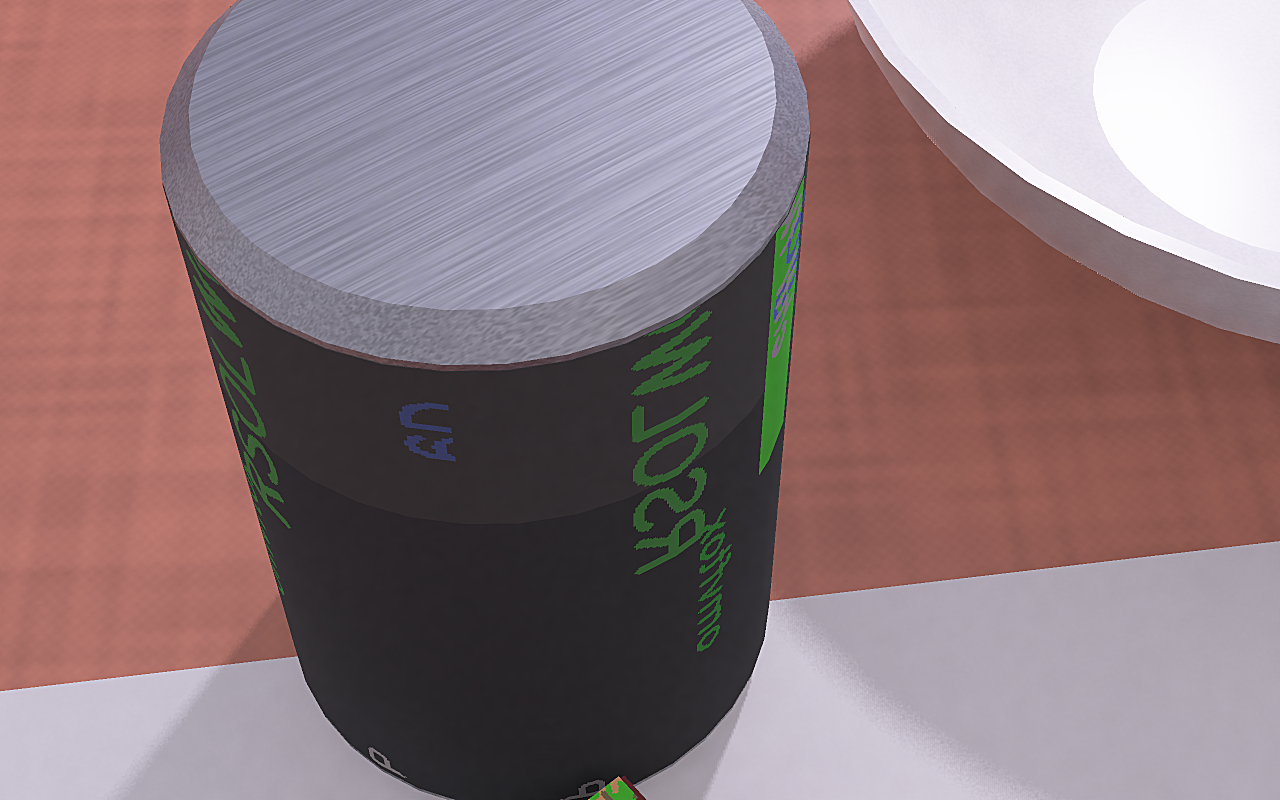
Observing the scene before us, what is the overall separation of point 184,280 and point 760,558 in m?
0.14

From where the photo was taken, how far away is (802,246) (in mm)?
352

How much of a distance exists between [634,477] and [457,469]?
0.069 ft

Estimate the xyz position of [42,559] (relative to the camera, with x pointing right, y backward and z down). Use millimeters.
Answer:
(-96, -311, 26)

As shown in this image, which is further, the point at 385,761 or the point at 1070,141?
the point at 1070,141

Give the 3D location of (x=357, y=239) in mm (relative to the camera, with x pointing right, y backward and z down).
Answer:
(-30, -203, -17)

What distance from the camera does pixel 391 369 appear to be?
7.86 inches

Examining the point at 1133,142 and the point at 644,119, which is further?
the point at 1133,142

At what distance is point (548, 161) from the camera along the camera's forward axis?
21.0cm

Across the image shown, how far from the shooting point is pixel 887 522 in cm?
31.5

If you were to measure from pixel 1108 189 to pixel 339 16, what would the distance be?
177mm

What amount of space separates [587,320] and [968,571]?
12.9 cm

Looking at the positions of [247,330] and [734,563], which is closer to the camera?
[247,330]

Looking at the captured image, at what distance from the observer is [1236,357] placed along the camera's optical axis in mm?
336

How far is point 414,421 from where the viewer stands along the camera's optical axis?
0.677ft

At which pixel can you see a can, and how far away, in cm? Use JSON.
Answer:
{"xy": [503, 361], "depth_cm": 19.8}

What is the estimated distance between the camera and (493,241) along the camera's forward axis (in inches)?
7.99

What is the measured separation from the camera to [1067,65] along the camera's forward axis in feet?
1.23
